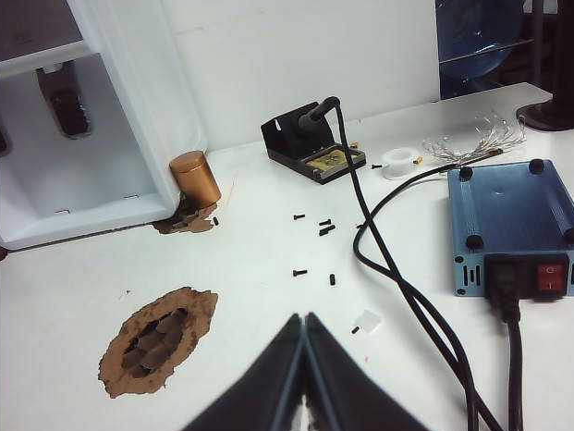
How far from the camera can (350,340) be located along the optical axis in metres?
0.31

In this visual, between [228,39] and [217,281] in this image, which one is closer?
[217,281]

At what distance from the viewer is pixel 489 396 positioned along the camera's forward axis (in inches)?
9.72

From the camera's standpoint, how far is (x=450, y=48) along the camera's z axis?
1.14 meters

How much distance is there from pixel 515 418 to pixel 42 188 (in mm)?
597

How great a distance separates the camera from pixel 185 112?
0.64 m

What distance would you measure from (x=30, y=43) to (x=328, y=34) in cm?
42.4

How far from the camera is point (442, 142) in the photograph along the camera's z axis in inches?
22.33

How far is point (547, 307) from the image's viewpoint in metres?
0.29

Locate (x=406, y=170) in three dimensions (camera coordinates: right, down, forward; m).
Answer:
(0.144, -0.054, 0.505)

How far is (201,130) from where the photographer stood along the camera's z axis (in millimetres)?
702

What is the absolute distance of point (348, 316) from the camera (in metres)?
0.33

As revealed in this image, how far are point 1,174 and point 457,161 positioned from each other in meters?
0.58

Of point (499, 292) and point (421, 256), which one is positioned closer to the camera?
point (499, 292)

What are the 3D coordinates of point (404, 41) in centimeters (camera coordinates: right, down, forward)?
(19.1, -28.4, 68.3)

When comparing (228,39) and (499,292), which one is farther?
(228,39)

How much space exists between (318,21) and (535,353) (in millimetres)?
572
